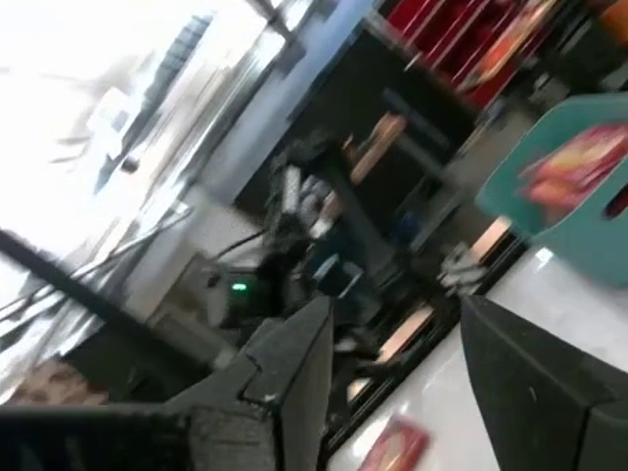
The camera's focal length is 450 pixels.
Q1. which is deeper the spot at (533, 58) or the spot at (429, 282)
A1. The spot at (533, 58)

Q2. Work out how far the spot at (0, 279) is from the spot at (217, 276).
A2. Approximately 4.16 m

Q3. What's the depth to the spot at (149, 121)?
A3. Approximately 4.33 m

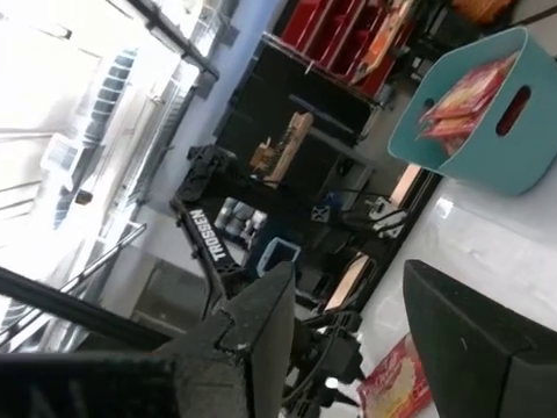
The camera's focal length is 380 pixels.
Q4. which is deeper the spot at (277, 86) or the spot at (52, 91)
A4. The spot at (277, 86)

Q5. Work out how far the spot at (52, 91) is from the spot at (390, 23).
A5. Approximately 3.02 m

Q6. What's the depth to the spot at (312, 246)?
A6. Approximately 0.70 m

